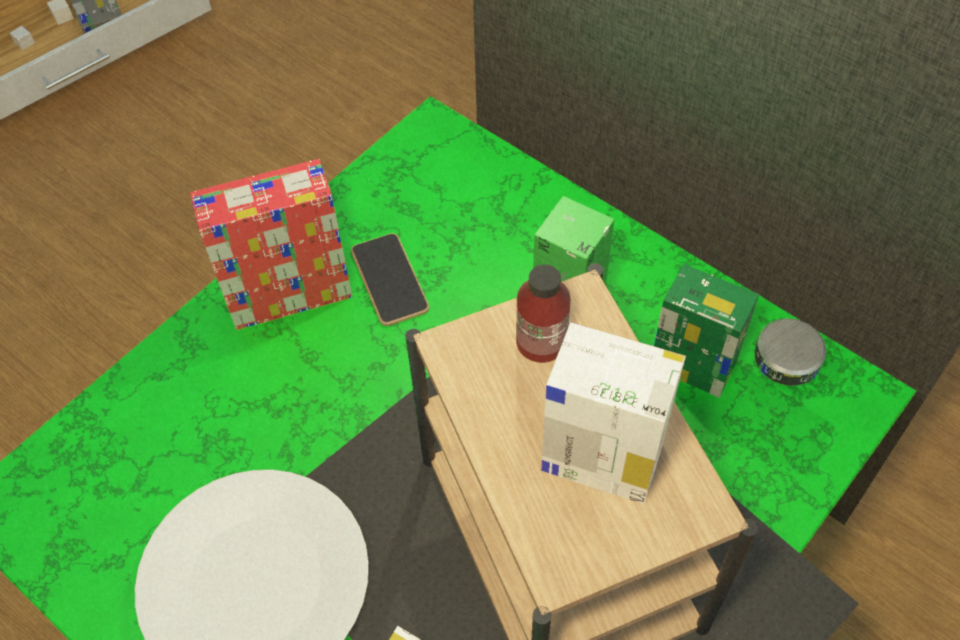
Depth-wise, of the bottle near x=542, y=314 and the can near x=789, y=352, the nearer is the bottle.
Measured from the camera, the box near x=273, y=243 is 1.35 meters away.
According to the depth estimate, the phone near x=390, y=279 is 1.50 meters from the camera.
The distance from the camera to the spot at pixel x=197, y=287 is 2.29 meters.
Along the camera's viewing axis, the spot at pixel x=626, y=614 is 1.10 meters out.
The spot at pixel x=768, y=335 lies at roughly 1.41 meters from the camera.
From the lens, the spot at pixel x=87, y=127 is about 2.54 meters away.
